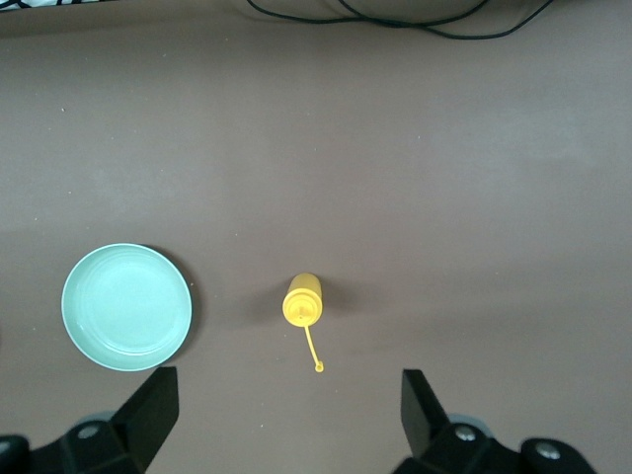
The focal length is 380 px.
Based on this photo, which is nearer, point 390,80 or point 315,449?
point 390,80

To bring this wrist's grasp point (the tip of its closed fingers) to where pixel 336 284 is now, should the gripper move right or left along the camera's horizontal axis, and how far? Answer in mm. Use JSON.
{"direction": "right", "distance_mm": 39}

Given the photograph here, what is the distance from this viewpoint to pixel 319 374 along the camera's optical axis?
61.1cm

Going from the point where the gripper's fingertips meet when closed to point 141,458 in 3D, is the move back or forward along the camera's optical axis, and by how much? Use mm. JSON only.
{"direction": "back", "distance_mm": 45}

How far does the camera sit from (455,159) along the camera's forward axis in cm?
58.5

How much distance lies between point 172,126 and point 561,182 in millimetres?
606

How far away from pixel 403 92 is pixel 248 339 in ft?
1.49

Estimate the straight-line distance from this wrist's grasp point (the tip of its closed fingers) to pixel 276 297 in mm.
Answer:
443

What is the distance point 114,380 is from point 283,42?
23.46 inches

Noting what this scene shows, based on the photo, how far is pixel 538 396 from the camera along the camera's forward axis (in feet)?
2.01

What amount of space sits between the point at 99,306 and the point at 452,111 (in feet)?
2.05

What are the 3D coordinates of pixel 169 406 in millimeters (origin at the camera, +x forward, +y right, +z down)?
(144, -56, 63)

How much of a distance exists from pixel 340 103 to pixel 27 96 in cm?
47.9

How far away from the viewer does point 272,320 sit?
605mm

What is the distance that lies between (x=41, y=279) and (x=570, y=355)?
852mm

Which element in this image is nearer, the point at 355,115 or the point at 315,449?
the point at 355,115

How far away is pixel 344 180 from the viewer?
0.59 m

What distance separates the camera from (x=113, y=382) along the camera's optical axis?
0.61 m

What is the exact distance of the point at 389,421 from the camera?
0.62 m

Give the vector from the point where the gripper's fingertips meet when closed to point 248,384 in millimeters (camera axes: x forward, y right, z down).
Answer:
(449, -102, 175)

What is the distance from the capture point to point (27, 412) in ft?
2.02

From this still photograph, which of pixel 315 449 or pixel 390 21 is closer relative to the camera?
pixel 390 21

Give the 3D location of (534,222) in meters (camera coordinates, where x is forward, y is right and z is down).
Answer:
(0.592, 0.337, -0.025)

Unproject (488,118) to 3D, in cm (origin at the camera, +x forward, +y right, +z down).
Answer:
(58.1, 26.0, -18.3)

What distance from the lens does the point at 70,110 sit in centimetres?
58.1
